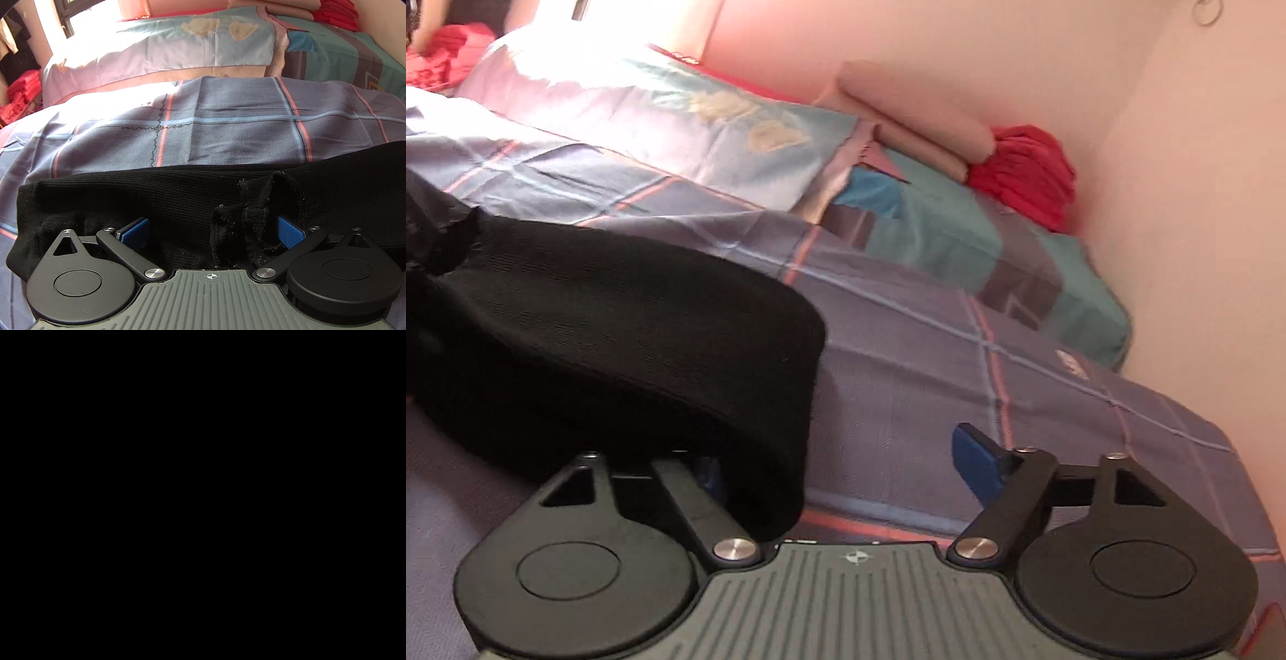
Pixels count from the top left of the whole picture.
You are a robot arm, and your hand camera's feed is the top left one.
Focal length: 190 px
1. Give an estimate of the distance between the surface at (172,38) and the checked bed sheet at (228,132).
Roughly 21.3 inches in a straight line.
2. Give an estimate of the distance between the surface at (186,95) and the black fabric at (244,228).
Roughly 7.2 inches in a straight line.
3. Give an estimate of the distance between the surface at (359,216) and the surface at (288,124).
Roughly 4.9 inches in a straight line.
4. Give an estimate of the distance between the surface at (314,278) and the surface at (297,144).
Roughly 6.2 inches in a straight line.
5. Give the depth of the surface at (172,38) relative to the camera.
Looks like 20.5 inches.
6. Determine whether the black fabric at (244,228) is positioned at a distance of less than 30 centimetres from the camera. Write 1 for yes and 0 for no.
1
